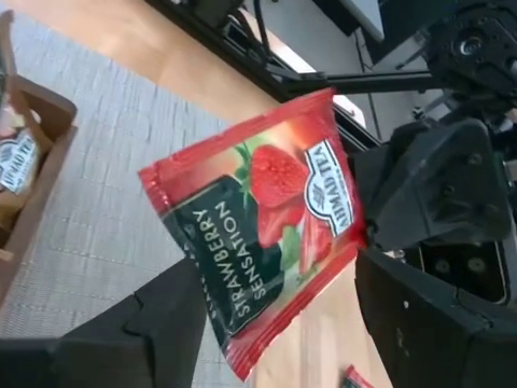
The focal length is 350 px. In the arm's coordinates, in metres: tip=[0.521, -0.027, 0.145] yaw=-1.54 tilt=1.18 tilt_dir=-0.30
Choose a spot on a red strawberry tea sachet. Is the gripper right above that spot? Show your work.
Red strawberry tea sachet: at (261, 226)
Spot straight below the gripper: (279, 258)
Offset right in the image ≈ -0.012 m
Offset up in the image ≈ 0.005 m
Image right, in the arm's axes = (cos(yaw), sin(yaw)) = (cos(-1.54), sin(-1.54)) = (0.031, -1.000)
Image up, in the arm's axes = (-sin(yaw), cos(yaw)) = (1.000, 0.031)
Move = offset right * image right + offset up * image up = -0.012 * (0.031, -1.000) + 0.005 * (1.000, 0.031) = (0.005, 0.012) m
Goal = tip + move = (0.521, -0.027) + (0.005, 0.012) = (0.526, -0.015) m
Distance to move = sqrt(0.005^2 + 0.012^2) = 0.013 m
Lined up (within 0.02 m)? 0.013 < 0.02, so yes
